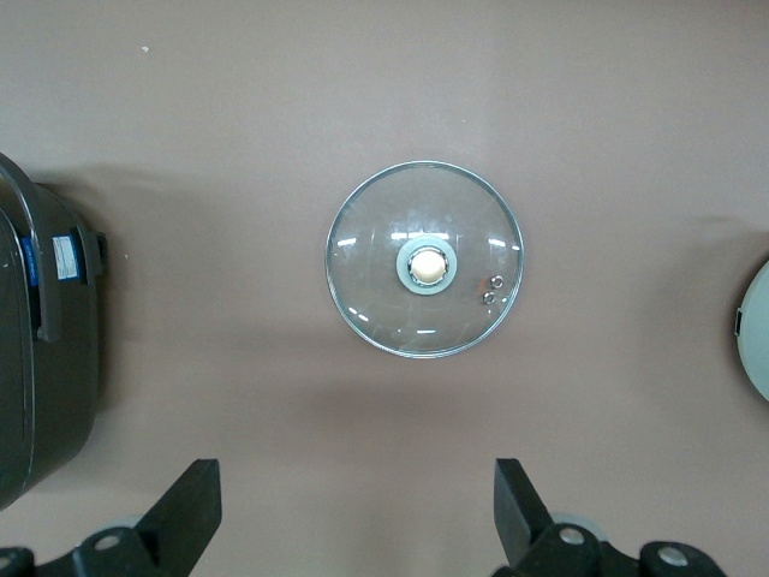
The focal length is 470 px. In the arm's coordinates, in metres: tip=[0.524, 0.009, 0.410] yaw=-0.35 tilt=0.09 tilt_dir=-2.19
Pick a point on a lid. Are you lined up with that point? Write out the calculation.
Lid: pixel (424, 260)
Spot straight below the gripper: (387, 286)
Error right in the picture ≈ 0.043 m
Error up in the picture ≈ 0.036 m
Picture right, in the arm's axes = (cos(yaw), sin(yaw)) = (cos(-0.35), sin(-0.35)) = (0.939, -0.343)
Picture up, in the arm's axes = (-sin(yaw), cos(yaw)) = (0.343, 0.939)
Move = error right · picture right + error up · picture up = 0.043 · (0.939, -0.343) + 0.036 · (0.343, 0.939) = (0.053, 0.019) m
Target = tip + move = (0.524, 0.009) + (0.053, 0.019) = (0.577, 0.028) m
Length of the move = √(0.053² + 0.019²) = 0.056 m
Lined up (within 0.02 m)? 0.056 ≥ 0.02, so no
